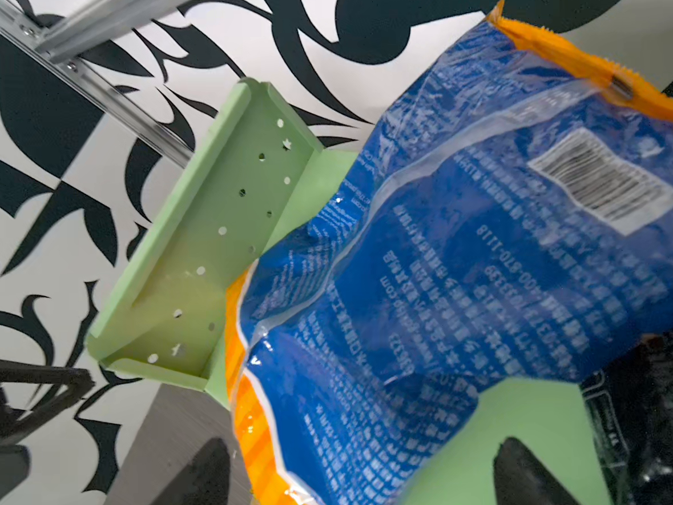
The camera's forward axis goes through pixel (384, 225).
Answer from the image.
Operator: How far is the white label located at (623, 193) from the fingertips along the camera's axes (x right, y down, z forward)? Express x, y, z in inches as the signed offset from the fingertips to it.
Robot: (2.8, -2.4, 0.4)
